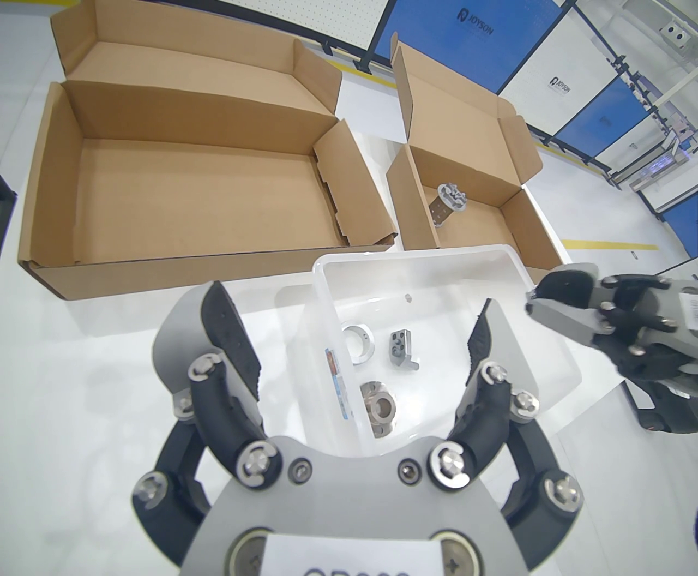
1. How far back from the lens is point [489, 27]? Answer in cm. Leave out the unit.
188.8
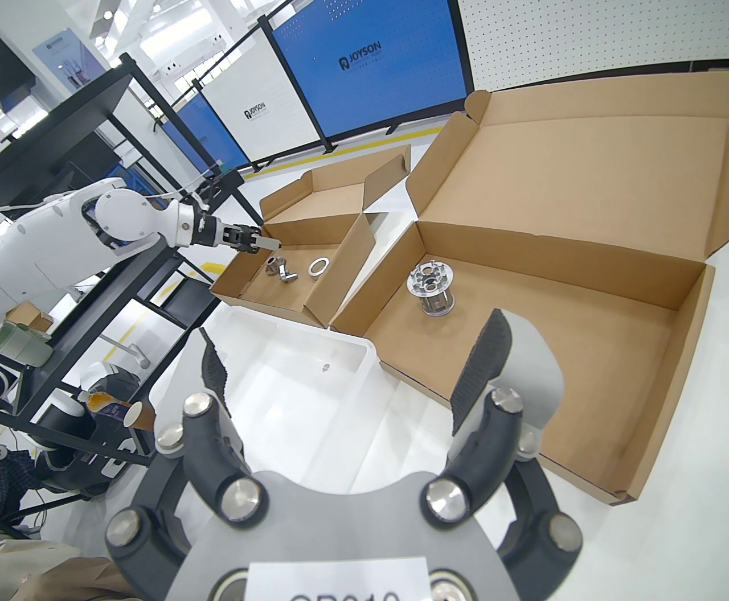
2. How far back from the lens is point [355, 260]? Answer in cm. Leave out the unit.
48.0
